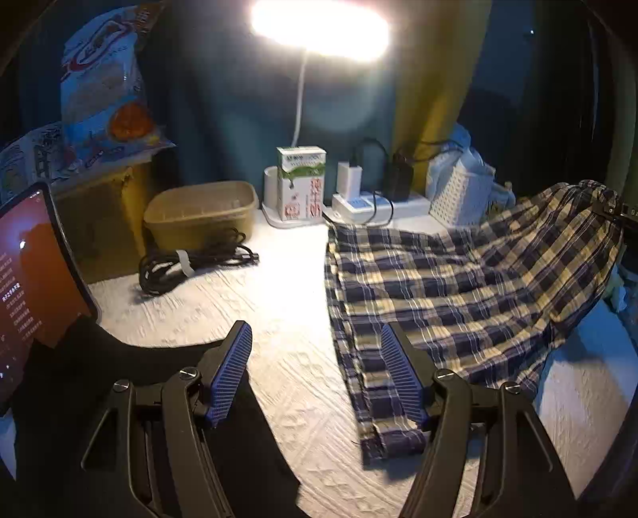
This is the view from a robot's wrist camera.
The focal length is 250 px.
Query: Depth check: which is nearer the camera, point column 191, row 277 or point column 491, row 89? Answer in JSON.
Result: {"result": "point column 191, row 277"}
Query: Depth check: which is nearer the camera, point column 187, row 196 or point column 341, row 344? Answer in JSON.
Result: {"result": "point column 341, row 344"}
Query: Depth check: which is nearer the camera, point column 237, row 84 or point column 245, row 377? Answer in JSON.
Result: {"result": "point column 245, row 377"}
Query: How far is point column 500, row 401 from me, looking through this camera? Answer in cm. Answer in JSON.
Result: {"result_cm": 5.5}
